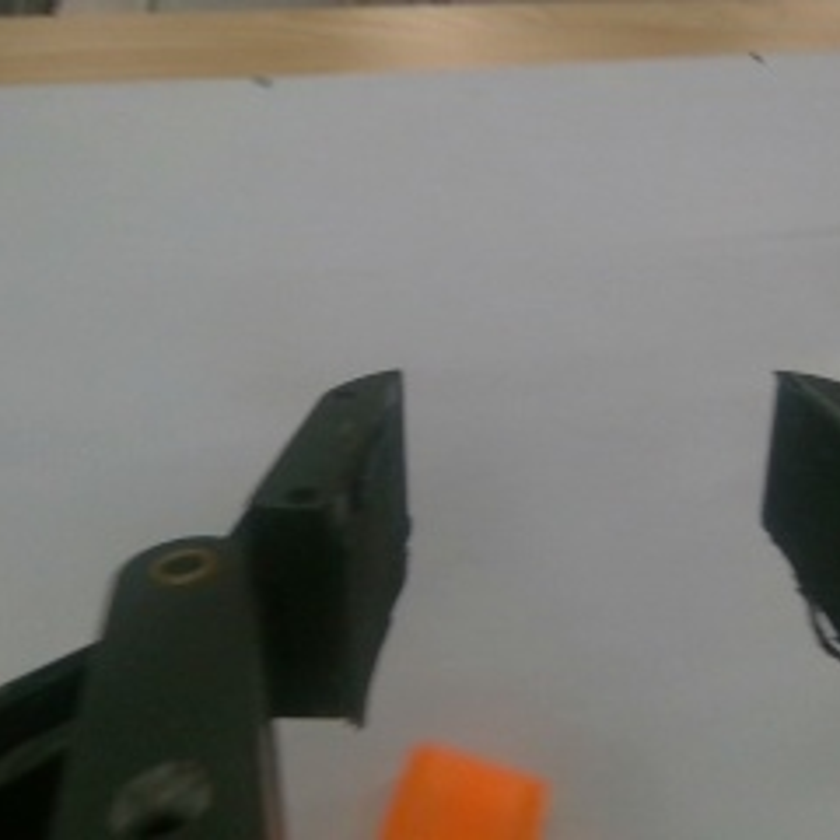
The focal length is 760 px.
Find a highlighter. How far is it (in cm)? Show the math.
Location: (470, 792)
Edge pixels: (393, 792), (547, 792)
Apparent size = 547 − 393 = 154 px
Physical size ≈ 2.5 cm
Distance from the camera = focal length × physical size ÷ apparent size = 760 × 2.5 ÷ 154 = 12.3 cm
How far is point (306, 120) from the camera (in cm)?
26.6
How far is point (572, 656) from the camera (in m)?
0.153
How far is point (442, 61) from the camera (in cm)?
33.7
